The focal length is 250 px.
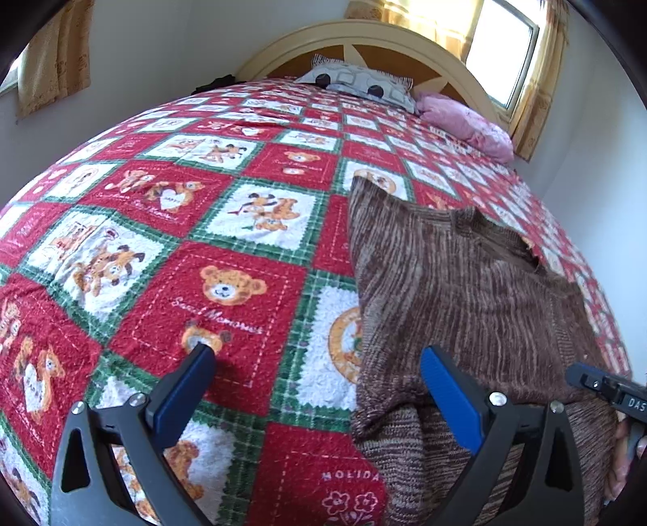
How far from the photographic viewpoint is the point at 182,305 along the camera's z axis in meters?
0.12

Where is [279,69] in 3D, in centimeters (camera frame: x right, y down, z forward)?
(-23.1, -128.3, 113.0)

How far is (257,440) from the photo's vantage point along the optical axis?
8.8cm

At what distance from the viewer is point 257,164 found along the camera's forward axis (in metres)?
0.24

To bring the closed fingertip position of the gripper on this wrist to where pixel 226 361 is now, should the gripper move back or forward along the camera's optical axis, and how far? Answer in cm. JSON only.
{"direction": "back", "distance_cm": 2.1}

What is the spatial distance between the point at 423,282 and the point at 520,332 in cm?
10.5

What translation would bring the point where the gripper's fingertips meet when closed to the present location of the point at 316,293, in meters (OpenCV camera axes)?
(0.000, -0.024, 0.018)

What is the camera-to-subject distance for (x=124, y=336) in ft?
0.33

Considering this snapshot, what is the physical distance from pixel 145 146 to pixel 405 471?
0.41 meters

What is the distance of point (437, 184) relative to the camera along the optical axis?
321 millimetres

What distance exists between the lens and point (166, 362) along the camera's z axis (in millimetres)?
101

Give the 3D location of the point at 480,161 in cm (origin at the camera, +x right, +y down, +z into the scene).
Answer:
(59.2, -41.6, 68.2)

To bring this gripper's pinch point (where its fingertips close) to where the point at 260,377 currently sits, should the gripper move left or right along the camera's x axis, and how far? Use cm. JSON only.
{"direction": "left", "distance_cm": 2.6}

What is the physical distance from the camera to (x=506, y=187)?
0.55m

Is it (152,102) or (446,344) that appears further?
(152,102)

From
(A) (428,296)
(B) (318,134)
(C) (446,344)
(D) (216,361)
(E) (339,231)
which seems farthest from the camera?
(B) (318,134)

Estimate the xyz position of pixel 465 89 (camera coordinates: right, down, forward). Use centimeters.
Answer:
(92.4, -116.4, 99.6)

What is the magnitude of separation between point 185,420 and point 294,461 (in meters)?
0.05

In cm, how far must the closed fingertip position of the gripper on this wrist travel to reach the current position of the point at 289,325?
1.7

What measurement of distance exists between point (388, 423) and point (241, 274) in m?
0.12

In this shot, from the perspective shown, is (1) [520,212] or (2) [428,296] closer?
(2) [428,296]

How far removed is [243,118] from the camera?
37.1 cm

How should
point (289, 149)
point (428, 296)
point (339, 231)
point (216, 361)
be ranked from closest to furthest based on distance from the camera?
point (216, 361) < point (428, 296) < point (339, 231) < point (289, 149)

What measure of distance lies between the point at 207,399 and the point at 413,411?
0.309ft

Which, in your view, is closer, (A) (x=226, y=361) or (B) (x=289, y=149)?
(A) (x=226, y=361)

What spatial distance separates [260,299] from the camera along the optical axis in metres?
0.14

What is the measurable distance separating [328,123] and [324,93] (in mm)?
583
